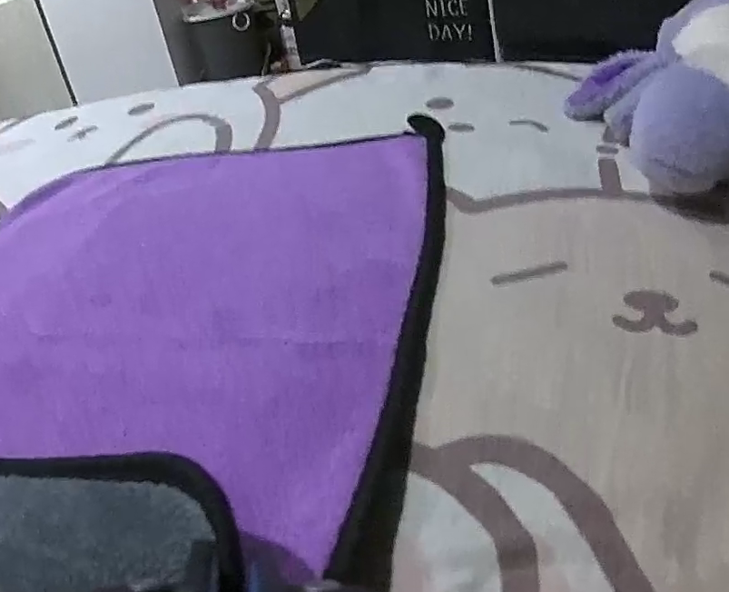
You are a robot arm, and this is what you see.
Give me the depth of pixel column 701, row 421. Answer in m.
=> About 0.214 metres
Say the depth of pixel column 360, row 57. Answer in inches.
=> About 82.1 inches
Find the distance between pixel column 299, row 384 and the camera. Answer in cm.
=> About 24.6 centimetres
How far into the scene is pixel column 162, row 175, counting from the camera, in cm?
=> About 41.6 centimetres
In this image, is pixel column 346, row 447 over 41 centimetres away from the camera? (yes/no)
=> No
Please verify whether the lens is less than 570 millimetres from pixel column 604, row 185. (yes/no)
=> Yes
